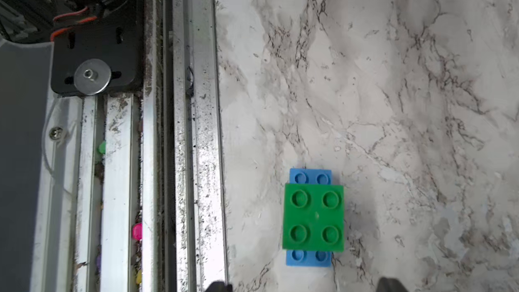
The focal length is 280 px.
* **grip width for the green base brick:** 1.2 inches
